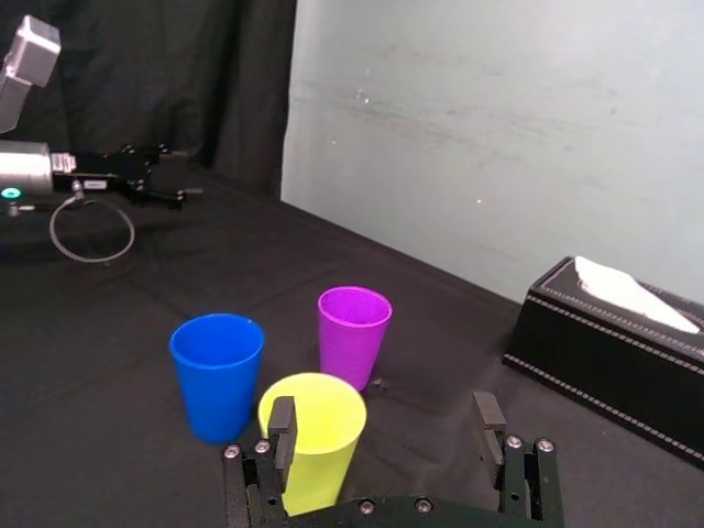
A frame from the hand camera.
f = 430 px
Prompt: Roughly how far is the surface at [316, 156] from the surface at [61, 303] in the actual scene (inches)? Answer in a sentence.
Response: A straight line from the surface at [316, 156] to the surface at [61, 303] would be 29.6 inches long.

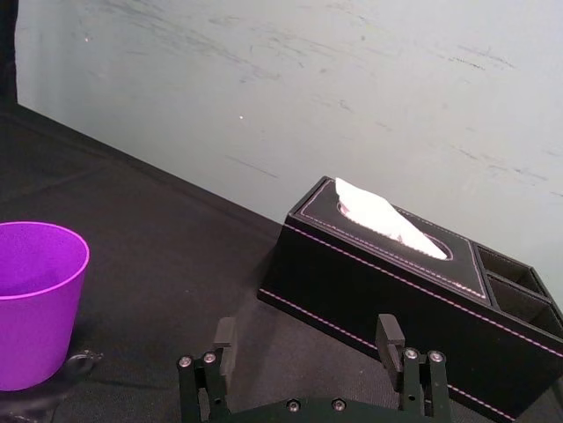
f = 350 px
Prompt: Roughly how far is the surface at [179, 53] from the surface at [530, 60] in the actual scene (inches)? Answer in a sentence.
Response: A straight line from the surface at [179, 53] to the surface at [530, 60] would be 24.0 inches long.

